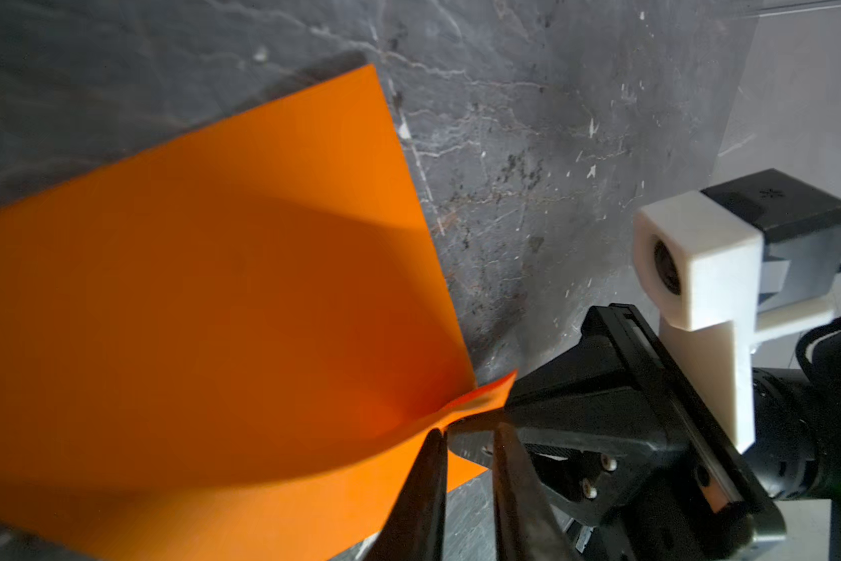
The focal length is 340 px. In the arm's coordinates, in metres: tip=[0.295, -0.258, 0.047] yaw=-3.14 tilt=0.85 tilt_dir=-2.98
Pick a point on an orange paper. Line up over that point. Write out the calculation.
Orange paper: pixel (226, 339)
Going straight down, the gripper lands at: (391, 392)
Error right in the image ≈ -0.040 m
Error up in the image ≈ 0.039 m
Image right, in the arm's axes = (cos(yaw), sin(yaw)) = (cos(-3.14), sin(-3.14)) = (-1.000, -0.002)
Image up, in the arm's axes = (-sin(yaw), cos(yaw)) = (0.002, -1.000)
Move = error right × image right + error up × image up = -0.040 × (-1.000, -0.002) + 0.039 × (0.002, -1.000) = (0.040, -0.039) m
Goal = tip + move = (0.295, -0.258) + (0.040, -0.039) = (0.335, -0.297) m
Distance to move = √(0.040² + (-0.039)²) = 0.056 m
Already lined up (within 0.02 m)? 0.056 ≥ 0.02, so no
